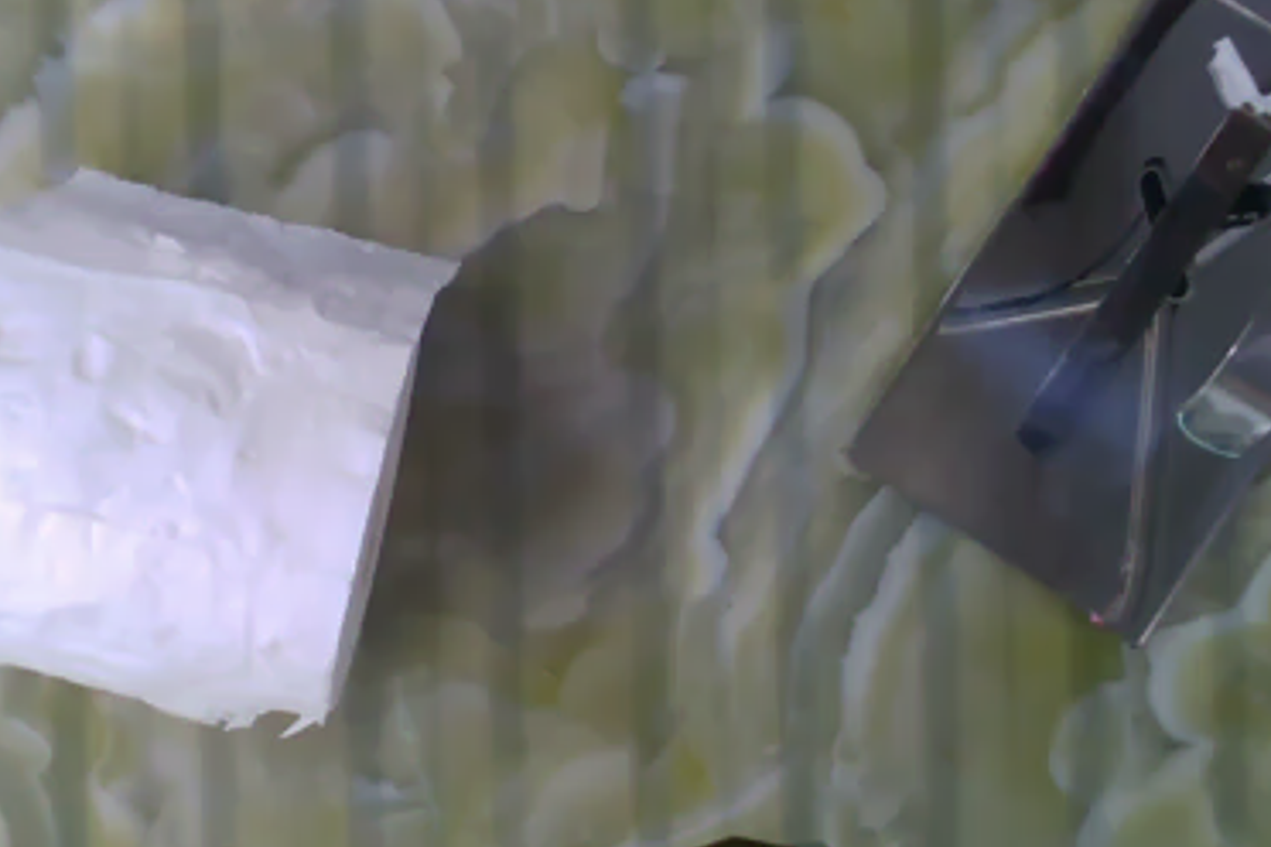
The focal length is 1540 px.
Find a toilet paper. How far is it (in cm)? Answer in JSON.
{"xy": [141, 397], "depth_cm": 32.9}
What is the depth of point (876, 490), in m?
0.43
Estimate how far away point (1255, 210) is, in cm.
42.5
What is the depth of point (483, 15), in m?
0.43
